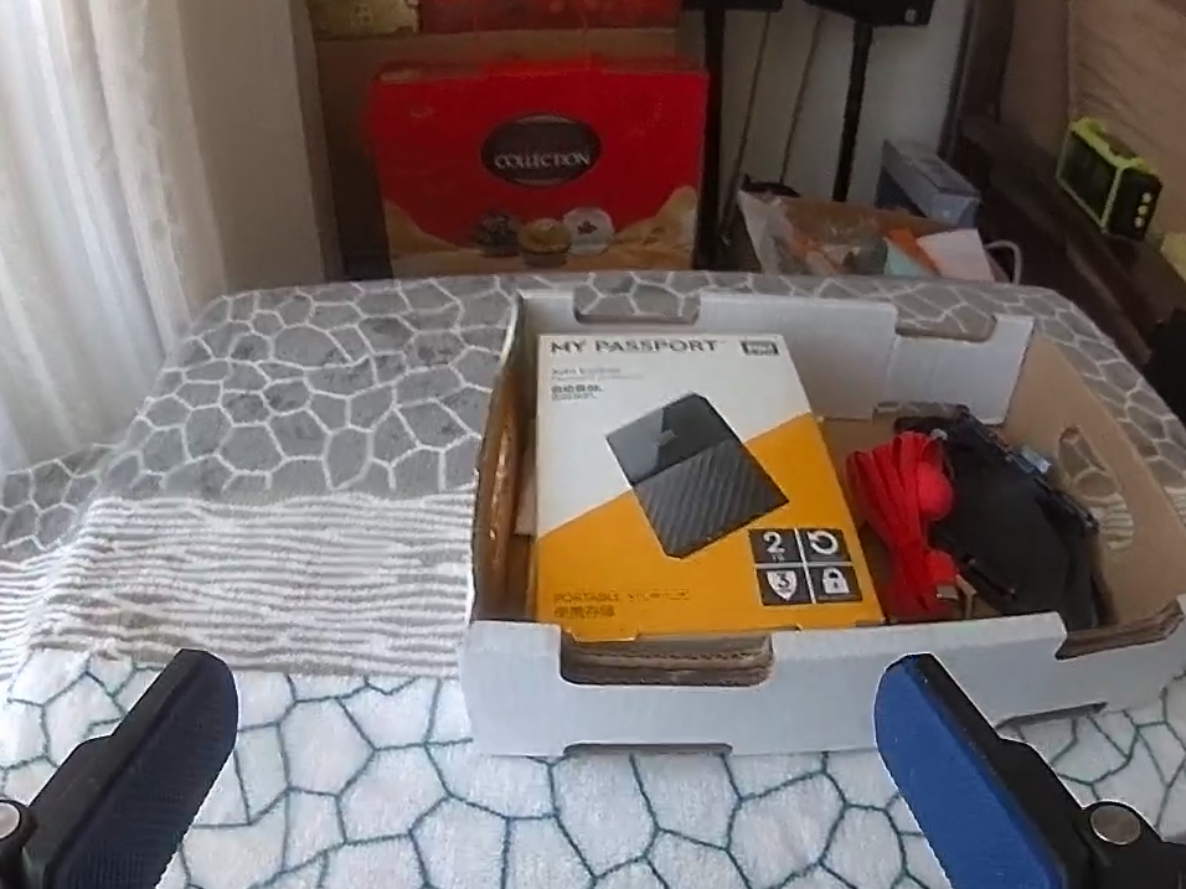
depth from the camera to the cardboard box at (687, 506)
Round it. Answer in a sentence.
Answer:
In camera coordinates, the cardboard box at (687, 506) has a depth of 0.24 m.
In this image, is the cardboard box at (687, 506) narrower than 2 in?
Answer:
Nope
